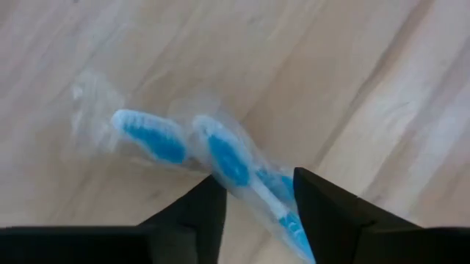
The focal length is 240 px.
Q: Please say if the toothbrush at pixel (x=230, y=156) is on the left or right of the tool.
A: Left for the toothbrush at pixel (x=230, y=156).
